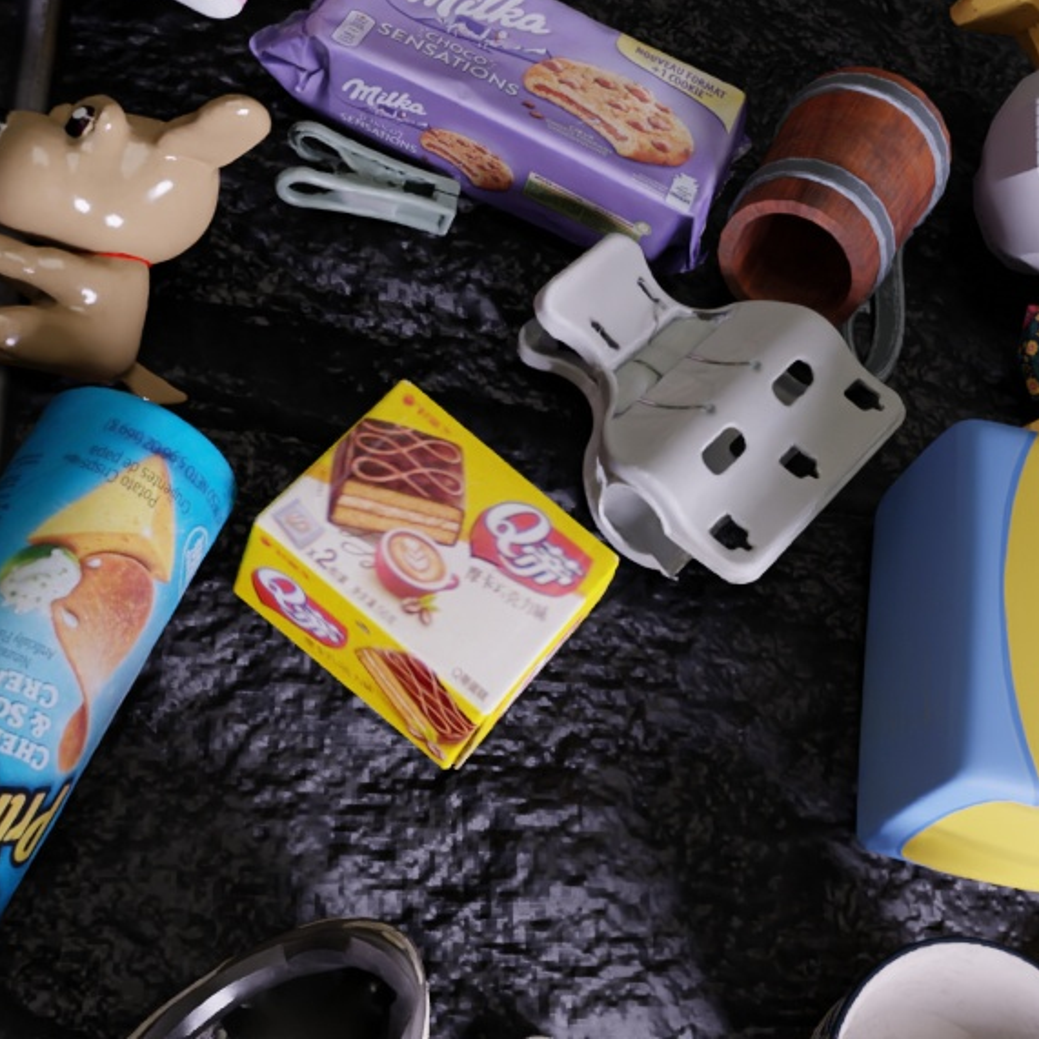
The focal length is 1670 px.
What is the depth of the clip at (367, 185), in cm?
69.9
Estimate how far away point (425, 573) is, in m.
0.57
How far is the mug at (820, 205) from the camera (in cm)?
74.5
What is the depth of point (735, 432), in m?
0.64
